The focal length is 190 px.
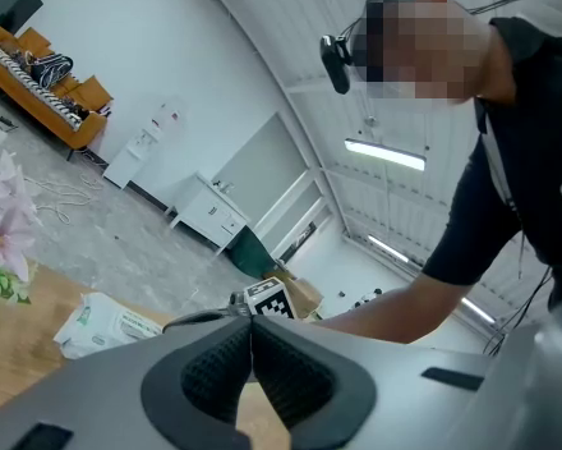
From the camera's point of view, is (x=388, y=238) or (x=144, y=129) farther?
(x=388, y=238)

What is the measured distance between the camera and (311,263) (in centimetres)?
551.5

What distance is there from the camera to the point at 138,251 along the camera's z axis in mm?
1232

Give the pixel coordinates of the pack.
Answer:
(106, 325)

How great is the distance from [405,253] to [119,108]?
6.164 metres

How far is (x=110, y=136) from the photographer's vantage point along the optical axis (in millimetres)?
1686

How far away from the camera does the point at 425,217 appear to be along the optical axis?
10.605ft

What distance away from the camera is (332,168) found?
13.300ft

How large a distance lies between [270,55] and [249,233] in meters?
2.894

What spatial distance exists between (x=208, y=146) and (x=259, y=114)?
3.381 ft

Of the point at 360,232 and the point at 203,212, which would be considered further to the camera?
the point at 360,232

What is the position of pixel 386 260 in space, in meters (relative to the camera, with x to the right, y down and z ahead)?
(2.773, 0.907, 4.790)

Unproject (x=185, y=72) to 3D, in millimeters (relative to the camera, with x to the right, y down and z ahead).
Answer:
(-1176, -2030, 1913)

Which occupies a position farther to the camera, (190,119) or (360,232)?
(360,232)

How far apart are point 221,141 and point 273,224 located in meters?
2.137

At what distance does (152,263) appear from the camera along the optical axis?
1279 mm

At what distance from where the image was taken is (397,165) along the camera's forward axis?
2805 millimetres

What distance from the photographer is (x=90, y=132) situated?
1307mm
